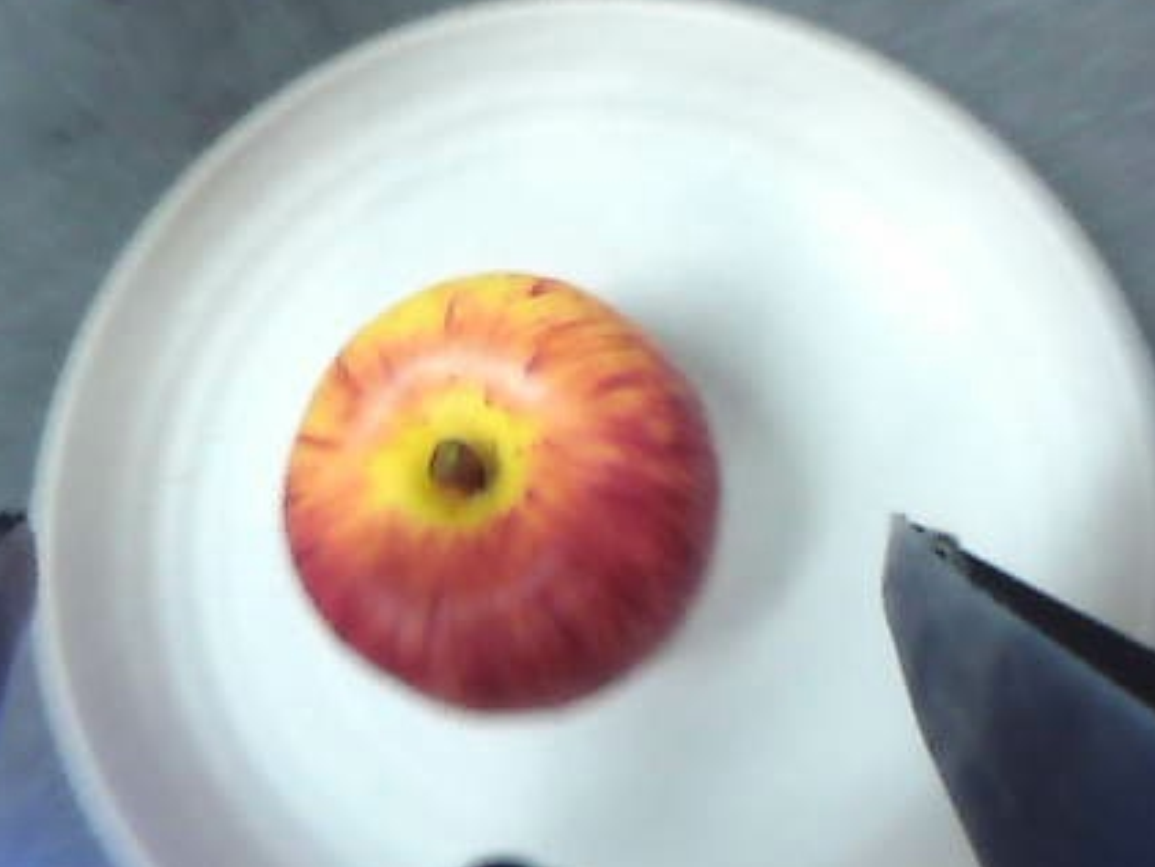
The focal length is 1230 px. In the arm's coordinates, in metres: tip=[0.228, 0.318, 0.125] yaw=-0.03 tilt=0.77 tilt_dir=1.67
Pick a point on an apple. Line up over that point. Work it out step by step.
Apple: at (500, 481)
Where the gripper would land: (551, 670)
Offset right in the image ≈ -0.003 m
Offset up in the image ≈ 0.018 m
Image right, in the arm's axes = (cos(yaw), sin(yaw)) = (cos(-0.03), sin(-0.03)) = (1.000, -0.030)
Image up, in the arm's axes = (-sin(yaw), cos(yaw)) = (0.030, 1.000)
Move = offset right × image right + offset up × image up = -0.003 × (1.000, -0.030) + 0.018 × (0.030, 1.000) = (-0.002, 0.018) m
New position = tip + move = (0.228, 0.318) + (-0.002, 0.018) = (0.226, 0.336) m
Distance to move = √((-0.002)² + 0.018²) = 0.018 m
Lined up to begin with (within 0.02 m)? 0.018 < 0.02, so yes
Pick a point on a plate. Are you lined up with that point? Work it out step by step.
Plate: at (906, 286)
Where the gripper would land: (551, 670)
Offset right in the image ≈ 0.071 m
Offset up in the image ≈ 0.070 m
Image right, in the arm's axes = (cos(yaw), sin(yaw)) = (cos(-0.03), sin(-0.03)) = (1.000, -0.030)
Image up, in the arm's axes = (-sin(yaw), cos(yaw)) = (0.030, 1.000)
Move = offset right × image right + offset up × image up = 0.071 × (1.000, -0.030) + 0.070 × (0.030, 1.000) = (0.073, 0.068) m
New position = tip + move = (0.228, 0.318) + (0.073, 0.068) = (0.301, 0.386) m
Distance to move = √(0.073² + 0.068²) = 0.100 m
Lined up (within 0.02 m)? 0.100 ≥ 0.02, so no
